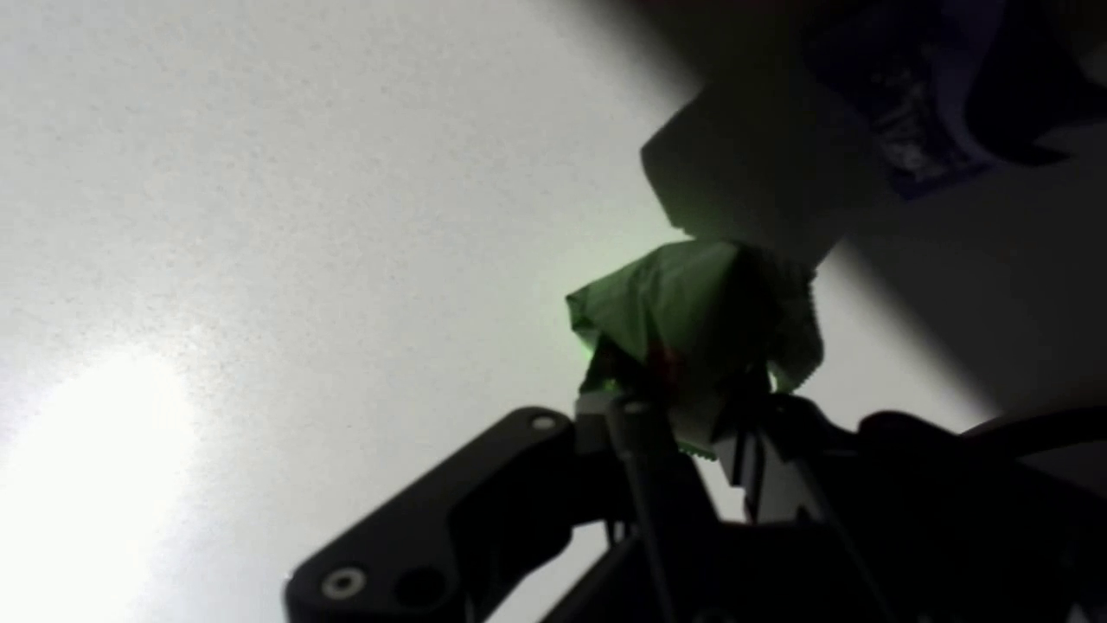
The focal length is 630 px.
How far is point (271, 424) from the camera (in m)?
0.218
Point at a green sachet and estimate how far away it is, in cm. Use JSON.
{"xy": [701, 310], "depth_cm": 13.5}
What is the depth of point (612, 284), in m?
0.152
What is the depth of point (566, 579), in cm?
33.6
